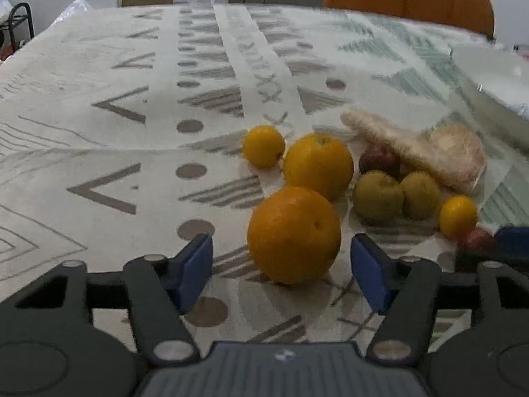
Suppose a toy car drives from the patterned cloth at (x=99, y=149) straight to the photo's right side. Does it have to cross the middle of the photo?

yes

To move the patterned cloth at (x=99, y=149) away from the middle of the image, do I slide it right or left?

left

